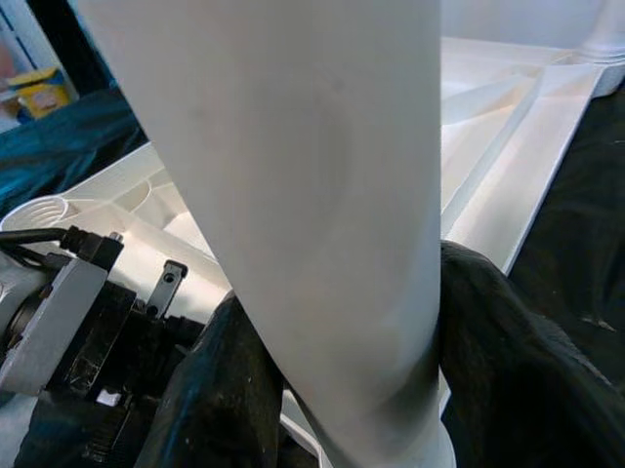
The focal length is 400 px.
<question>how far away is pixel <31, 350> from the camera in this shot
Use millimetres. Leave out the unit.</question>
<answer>129</answer>
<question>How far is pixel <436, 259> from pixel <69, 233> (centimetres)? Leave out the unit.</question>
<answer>14.6</answer>
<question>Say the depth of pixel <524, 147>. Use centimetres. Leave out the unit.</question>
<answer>33.1</answer>
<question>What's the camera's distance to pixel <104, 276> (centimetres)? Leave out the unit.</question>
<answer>14.6</answer>
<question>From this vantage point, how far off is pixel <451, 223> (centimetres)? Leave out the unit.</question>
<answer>27.2</answer>
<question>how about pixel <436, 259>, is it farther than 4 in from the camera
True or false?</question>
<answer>False</answer>
